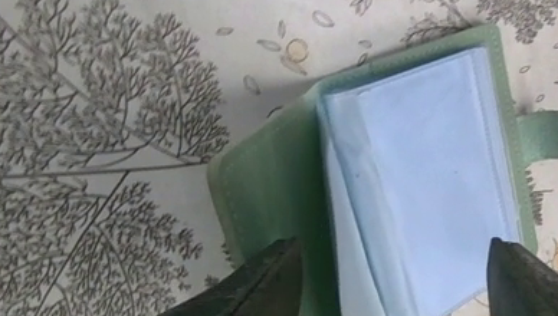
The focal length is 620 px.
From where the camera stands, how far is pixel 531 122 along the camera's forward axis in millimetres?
248

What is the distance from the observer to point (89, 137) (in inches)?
7.41

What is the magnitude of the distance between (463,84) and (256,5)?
0.080 m

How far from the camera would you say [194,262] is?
0.666ft

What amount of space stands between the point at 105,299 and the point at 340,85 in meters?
0.098

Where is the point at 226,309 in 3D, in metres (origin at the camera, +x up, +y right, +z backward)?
(-0.024, -0.008, -0.099)

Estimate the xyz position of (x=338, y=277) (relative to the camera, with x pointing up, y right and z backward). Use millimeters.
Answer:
(-41, 21, -209)

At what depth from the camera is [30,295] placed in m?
0.187

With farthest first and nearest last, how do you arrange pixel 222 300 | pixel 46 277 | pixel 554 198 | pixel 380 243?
pixel 554 198 > pixel 380 243 > pixel 46 277 > pixel 222 300

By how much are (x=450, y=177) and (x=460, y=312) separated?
2.49 inches

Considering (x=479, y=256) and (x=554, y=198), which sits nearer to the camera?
(x=479, y=256)

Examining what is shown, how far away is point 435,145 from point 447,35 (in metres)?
0.044

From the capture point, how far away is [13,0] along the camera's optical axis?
0.585 feet

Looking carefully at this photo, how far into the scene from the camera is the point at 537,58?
24.7 cm

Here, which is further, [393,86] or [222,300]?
[393,86]

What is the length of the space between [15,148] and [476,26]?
16.2 cm

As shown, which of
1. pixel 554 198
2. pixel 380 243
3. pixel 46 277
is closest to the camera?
pixel 46 277

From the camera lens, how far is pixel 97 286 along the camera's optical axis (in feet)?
0.634

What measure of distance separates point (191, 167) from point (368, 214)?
0.200ft

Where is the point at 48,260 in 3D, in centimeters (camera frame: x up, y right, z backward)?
(-2.9, -6.3, -18.8)

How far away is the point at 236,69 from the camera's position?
0.201 meters

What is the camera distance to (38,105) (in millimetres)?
183
